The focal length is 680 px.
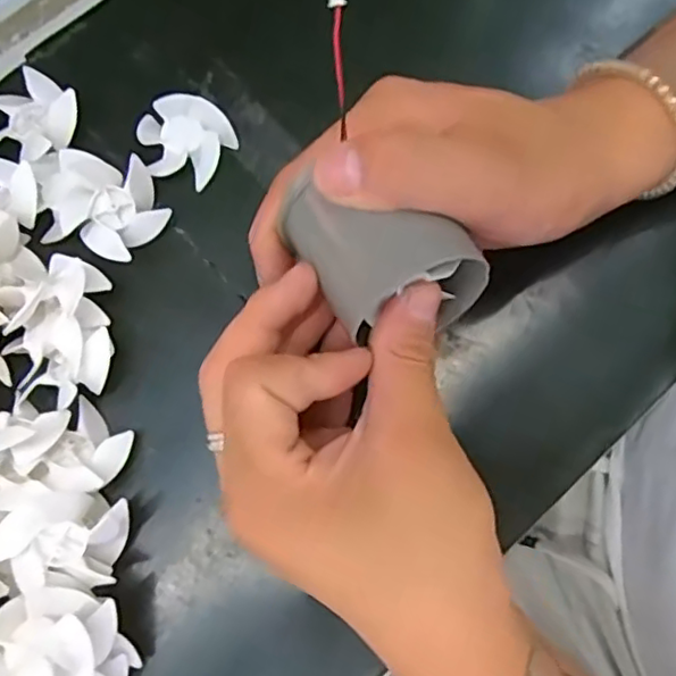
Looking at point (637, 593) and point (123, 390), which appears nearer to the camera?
point (123, 390)

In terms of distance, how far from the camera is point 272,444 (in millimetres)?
195

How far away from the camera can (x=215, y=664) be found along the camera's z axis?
26.7 centimetres

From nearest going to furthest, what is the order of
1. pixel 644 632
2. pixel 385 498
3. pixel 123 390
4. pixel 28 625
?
pixel 385 498, pixel 28 625, pixel 123 390, pixel 644 632

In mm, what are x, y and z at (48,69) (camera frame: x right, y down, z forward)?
(-132, -122, 308)

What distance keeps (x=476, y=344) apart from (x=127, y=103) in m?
0.190

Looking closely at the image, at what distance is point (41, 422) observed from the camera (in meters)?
0.257

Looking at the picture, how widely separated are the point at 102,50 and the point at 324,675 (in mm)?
287

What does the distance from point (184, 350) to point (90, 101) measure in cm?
12.2

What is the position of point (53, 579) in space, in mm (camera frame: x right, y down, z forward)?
(-101, 86, 240)

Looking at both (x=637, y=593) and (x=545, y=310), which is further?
(x=637, y=593)

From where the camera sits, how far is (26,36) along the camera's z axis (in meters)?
0.313

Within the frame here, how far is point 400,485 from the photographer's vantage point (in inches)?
7.99

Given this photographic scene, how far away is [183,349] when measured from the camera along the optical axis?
0.290 meters

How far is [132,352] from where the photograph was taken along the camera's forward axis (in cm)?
28.6

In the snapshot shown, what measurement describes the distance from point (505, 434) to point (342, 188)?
13.5 cm

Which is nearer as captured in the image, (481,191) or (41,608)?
(481,191)

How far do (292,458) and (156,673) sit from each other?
5.03 inches

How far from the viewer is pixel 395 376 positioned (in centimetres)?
21.4

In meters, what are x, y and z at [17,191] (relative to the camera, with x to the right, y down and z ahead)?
(-0.131, -0.060, 0.276)

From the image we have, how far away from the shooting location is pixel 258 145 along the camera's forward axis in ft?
0.999

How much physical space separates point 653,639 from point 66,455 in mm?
285

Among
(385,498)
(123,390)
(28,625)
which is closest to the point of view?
(385,498)
